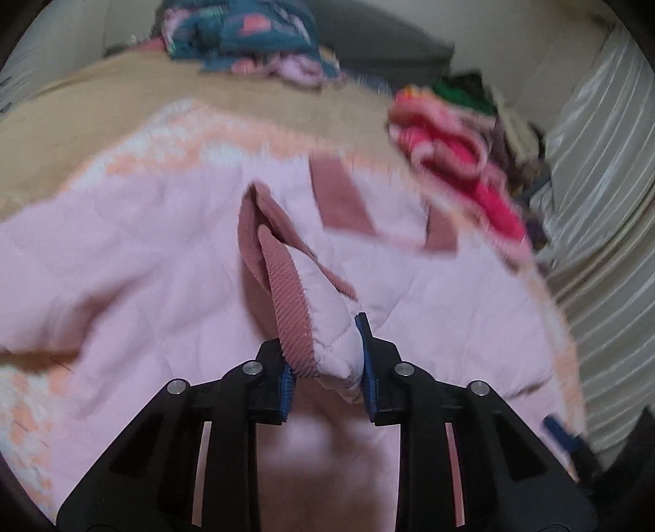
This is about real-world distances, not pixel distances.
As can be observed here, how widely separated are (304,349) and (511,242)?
0.56 metres

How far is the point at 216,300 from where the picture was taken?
16.7 centimetres

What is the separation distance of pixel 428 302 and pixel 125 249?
11.34 inches

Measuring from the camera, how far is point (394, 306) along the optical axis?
0.758ft

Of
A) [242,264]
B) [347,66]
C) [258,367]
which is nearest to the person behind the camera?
[258,367]

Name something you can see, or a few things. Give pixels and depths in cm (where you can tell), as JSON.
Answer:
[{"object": "corduroy strip", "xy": [286, 294]}, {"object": "garment", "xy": [123, 266], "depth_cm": 13.6}]

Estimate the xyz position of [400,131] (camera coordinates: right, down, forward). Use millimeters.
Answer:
(215, -378, 648)

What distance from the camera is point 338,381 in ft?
0.27

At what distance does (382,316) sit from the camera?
0.715 ft

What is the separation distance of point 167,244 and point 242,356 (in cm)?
10.6

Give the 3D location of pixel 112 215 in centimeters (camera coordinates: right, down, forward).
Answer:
(-18.8, -4.0, 15.8)

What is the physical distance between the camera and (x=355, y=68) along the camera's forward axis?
1349 millimetres

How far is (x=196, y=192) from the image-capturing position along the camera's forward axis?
0.709ft

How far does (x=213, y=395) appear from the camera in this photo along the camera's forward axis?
0.07 metres

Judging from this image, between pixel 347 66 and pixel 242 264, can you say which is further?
pixel 347 66

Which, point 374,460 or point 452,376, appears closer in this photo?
point 374,460

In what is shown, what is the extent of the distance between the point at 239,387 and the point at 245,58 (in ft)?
3.24

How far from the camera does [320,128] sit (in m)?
0.52
